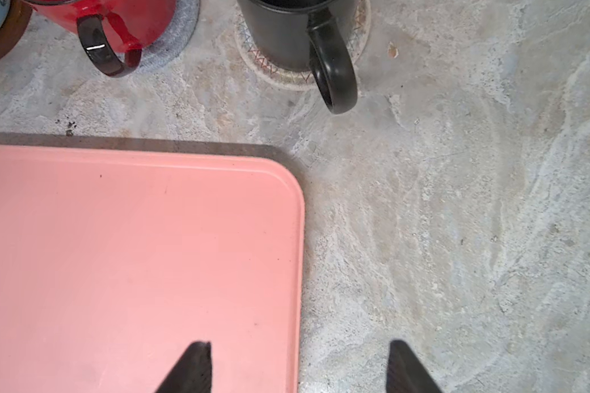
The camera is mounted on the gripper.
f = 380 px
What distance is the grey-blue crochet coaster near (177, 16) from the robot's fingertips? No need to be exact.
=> 27 centimetres
